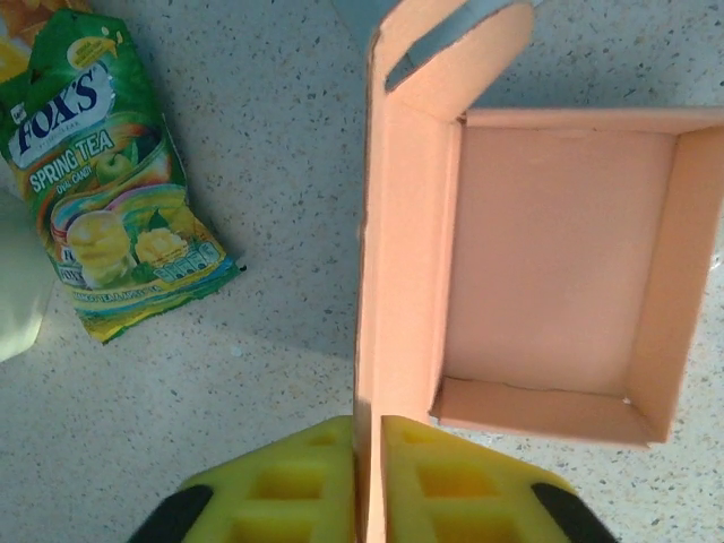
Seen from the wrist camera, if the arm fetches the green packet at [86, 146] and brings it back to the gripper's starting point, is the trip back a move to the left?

no

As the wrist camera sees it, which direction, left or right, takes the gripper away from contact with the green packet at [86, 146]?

right

